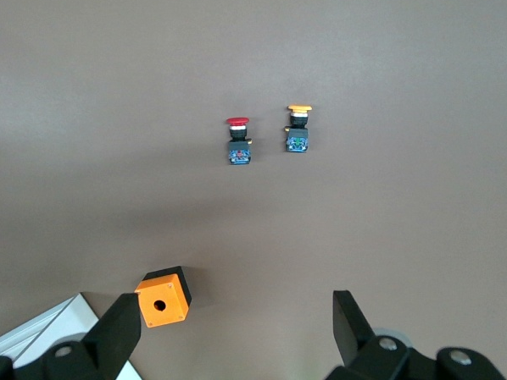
After a 900 millimetres push forward along its pointing axis, is the end effector still shy of the red-capped button? Answer yes or no.
=> no
Does the red-capped button lie left or right of the jaws?
=> left
